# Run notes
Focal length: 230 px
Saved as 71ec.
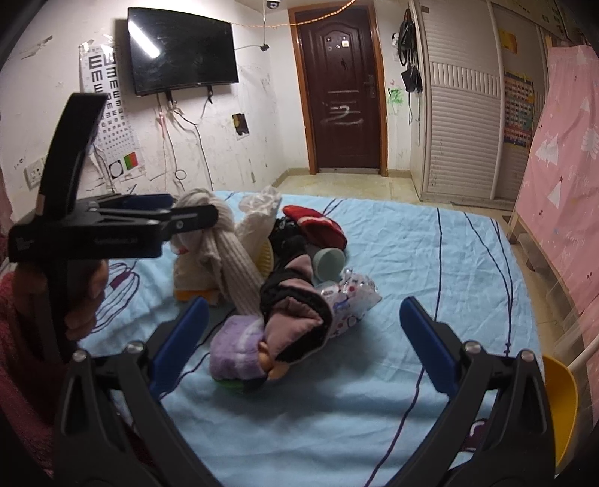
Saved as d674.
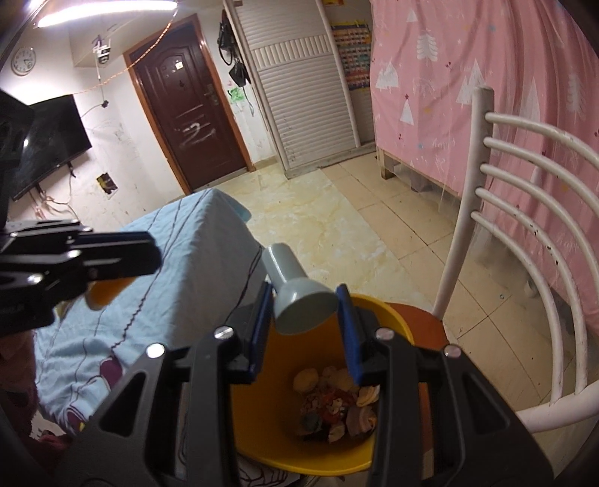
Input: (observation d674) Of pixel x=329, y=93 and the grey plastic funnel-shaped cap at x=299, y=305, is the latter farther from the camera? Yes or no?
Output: no
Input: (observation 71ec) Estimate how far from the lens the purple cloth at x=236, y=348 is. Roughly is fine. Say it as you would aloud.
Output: thirteen centimetres
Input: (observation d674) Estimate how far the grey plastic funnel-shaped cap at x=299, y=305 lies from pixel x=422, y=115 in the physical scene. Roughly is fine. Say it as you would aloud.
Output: one hundred twenty-seven centimetres
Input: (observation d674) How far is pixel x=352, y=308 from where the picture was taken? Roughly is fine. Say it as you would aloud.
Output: nine centimetres
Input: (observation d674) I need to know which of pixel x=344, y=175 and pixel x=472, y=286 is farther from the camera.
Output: pixel x=344, y=175
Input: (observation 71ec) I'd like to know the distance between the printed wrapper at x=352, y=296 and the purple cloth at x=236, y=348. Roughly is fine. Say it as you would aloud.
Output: eight centimetres
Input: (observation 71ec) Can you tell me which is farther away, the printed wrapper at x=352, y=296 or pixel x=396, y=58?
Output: pixel x=396, y=58
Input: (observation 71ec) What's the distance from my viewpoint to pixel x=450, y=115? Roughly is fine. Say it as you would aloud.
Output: one hundred thirty-six centimetres
